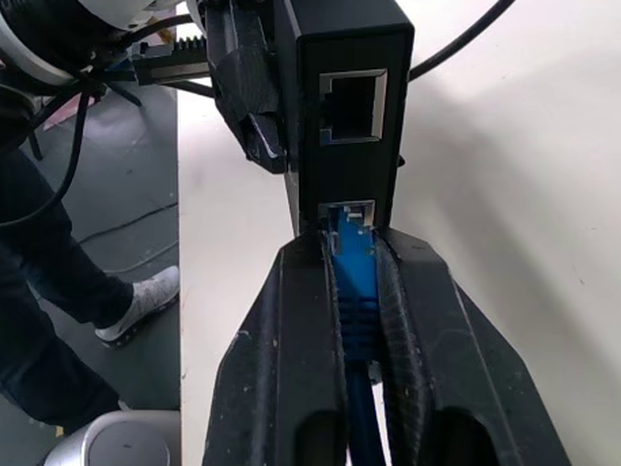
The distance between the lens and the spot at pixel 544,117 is 25.4 cm.
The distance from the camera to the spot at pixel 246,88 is 11.0 cm.
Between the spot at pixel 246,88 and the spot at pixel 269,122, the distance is 1.1 cm.
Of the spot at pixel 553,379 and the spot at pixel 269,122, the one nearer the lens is the spot at pixel 269,122.
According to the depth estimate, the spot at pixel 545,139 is 24.6 cm from the camera.
